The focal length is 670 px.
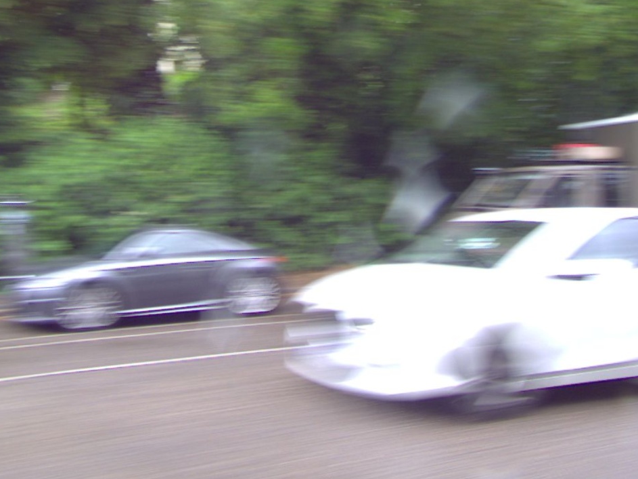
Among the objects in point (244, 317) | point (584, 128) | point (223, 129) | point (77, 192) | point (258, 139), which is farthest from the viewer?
point (258, 139)

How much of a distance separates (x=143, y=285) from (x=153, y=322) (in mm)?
553

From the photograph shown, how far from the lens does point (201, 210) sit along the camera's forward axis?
44.2ft

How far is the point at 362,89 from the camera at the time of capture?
60.9 ft

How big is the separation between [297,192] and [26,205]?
5.83 m

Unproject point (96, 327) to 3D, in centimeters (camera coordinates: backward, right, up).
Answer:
(-837, -290, -111)

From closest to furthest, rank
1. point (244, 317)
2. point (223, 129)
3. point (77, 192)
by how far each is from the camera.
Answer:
point (244, 317), point (77, 192), point (223, 129)

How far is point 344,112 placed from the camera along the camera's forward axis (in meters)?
17.8

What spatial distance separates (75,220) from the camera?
1222 centimetres

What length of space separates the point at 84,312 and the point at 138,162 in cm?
475

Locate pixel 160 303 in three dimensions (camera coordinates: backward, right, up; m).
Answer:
(-9.30, -2.27, -0.88)

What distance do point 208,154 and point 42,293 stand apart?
6.09m

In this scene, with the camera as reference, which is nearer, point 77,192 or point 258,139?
point 77,192

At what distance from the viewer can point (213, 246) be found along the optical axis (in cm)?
965

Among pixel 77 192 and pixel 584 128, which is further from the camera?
pixel 584 128

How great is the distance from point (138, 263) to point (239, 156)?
21.9 ft

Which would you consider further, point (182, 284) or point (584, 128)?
point (584, 128)

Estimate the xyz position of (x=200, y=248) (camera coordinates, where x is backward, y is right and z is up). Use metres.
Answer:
(-9.52, -1.73, -0.12)

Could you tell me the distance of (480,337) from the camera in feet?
17.4

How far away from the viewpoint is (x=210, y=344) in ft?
24.1

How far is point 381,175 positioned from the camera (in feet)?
52.6

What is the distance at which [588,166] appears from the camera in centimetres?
1242

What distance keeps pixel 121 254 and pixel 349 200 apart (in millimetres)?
7184
